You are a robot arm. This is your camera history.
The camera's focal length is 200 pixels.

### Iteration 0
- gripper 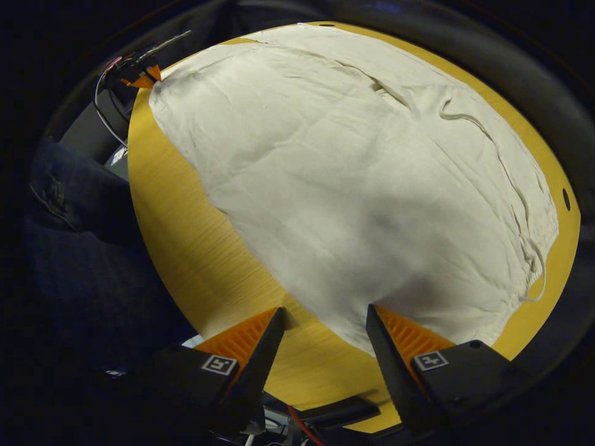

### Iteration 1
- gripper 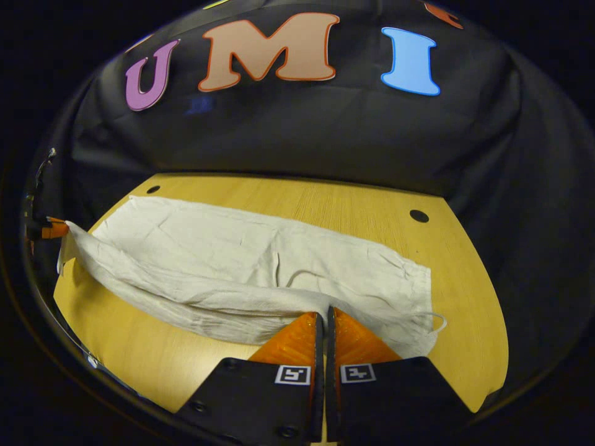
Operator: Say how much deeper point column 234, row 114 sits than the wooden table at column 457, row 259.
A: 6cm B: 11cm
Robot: B
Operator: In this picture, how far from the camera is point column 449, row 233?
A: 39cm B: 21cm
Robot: A
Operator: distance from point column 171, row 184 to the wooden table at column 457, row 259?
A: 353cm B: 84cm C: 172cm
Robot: B
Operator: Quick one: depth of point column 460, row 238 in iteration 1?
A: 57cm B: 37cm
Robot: B
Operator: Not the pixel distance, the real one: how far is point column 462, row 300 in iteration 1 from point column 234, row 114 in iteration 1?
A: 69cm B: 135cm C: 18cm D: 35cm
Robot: A
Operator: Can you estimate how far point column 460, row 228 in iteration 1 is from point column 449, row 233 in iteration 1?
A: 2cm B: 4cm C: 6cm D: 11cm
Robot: C
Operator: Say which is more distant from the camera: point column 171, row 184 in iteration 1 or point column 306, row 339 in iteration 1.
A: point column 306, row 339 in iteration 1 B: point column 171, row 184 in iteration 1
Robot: B
